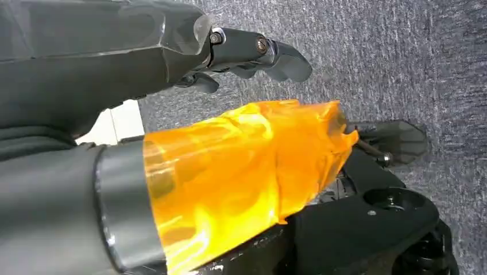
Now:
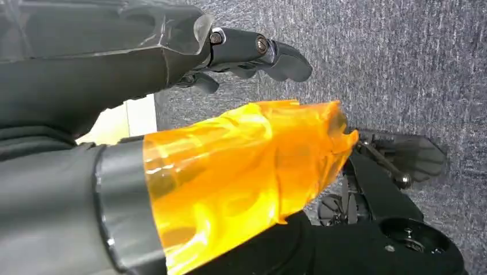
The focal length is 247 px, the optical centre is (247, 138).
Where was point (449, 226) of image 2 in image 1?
[443, 202]
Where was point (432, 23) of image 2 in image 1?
[387, 17]
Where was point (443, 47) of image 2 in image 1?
[401, 36]
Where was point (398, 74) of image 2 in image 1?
[367, 67]
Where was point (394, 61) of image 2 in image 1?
[361, 55]
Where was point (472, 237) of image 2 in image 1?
[466, 209]
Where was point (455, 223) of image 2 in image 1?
[448, 198]
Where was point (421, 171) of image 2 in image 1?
[406, 153]
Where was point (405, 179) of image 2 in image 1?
[386, 158]
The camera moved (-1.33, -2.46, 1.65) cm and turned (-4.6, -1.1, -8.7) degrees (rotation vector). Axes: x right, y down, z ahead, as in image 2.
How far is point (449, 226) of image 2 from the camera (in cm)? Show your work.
Match in image 1: (443, 202)
Lens distortion: small
Without the rotation = (443, 202) rotated by (4.6, 1.1, 8.7) degrees = (436, 211)
Shift in y = 211 - 226 = -15 px
Pixels from centre = 211 - 138 = 73 px
Depth = (focal length * move down - pixels from centre * move ahead) / shift = (247 * (-2.46) - 73 * 1.65) / (-15) = (-607.62 - 120.45) / (-15) = -728.07 / (-15) = 48.5 cm
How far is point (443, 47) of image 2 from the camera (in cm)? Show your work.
Match in image 1: (401, 36)
Lens distortion: small
Without the rotation = (401, 36) rotated by (4.6, 1.1, 8.7) degrees = (429, 37)
Shift in x = 429 - 443 = -14 px
Pixels from centre = 429 - 247 = 182 px
Depth = (focal length * move right - pixels from centre * move ahead) / shift = (247 * (-1.33) - 182 * 1.65) / (-14) = (-328.51 - 300.3) / (-14) = -628.81 / (-14) = 44.9 cm
